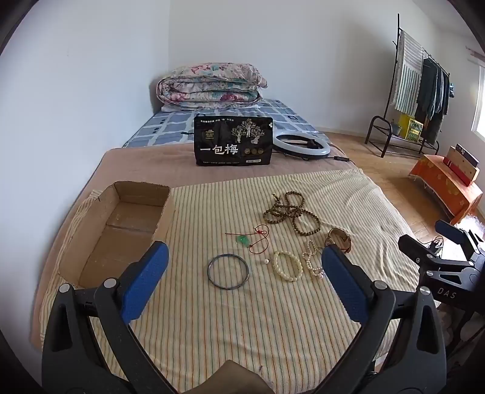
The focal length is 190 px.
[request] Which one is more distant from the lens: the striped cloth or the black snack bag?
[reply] the black snack bag
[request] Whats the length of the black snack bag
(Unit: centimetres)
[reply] 23.6 cm
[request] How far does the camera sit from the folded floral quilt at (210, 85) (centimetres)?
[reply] 107.8 cm
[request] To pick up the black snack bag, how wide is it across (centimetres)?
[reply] 15.0 cm
